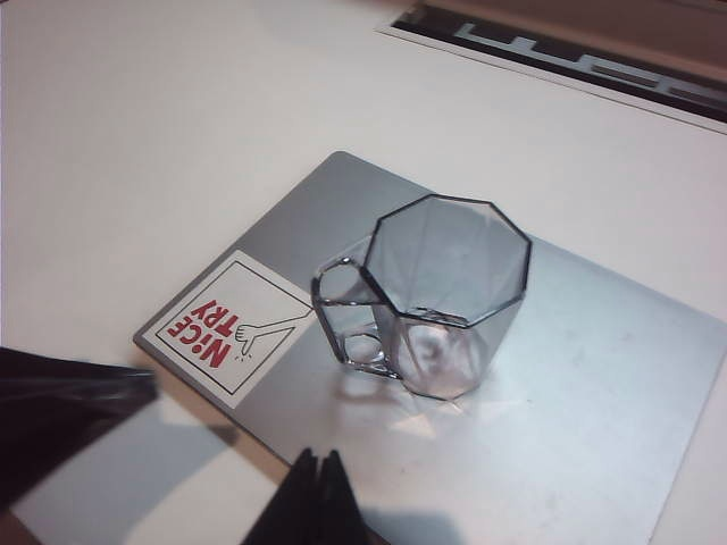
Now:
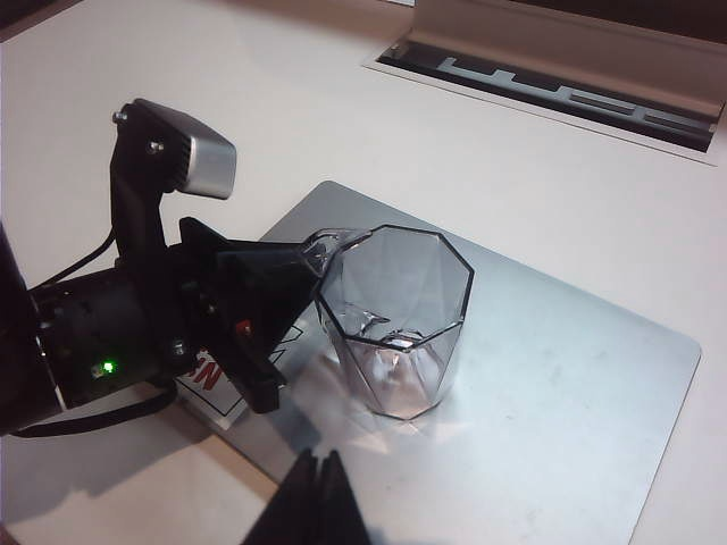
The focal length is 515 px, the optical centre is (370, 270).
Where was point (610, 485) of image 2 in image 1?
[635, 472]
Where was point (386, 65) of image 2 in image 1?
[402, 30]
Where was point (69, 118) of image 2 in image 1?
[71, 84]
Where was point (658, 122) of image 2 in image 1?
[683, 95]
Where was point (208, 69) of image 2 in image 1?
[214, 34]
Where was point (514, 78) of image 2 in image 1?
[533, 47]
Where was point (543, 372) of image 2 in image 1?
[566, 355]
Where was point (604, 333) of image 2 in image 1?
[630, 314]
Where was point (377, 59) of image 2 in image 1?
[392, 24]
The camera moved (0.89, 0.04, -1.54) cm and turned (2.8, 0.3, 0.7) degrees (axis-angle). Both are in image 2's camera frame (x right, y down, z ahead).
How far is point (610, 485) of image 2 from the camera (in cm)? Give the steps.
In image 1: (635, 472)
Lens distortion: small
Corrected for the turn = (635, 472) rotated by (-2.8, -0.3, -0.7) degrees = (640, 498)
Disparity in x = 640 - 610 = 30 px
Pixels from centre = 640 - 370 = 270 px
Depth = (focal length × move right - pixels from centre × move ahead) / disparity = (515 × 0.89 - 270 × (-1.54)) / 30 = (458.35 - (-415.8)) / 30 = 874.15 / 30 = 29.1 cm
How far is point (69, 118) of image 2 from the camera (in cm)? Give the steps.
In image 1: (71, 84)
Lens distortion: small
Corrected for the turn = (71, 84) rotated by (-2.8, -0.3, -0.7) degrees = (70, 115)
Disparity in y = 115 - 118 = -3 px, too small to triangulate
Depth ≈ 60.6 cm
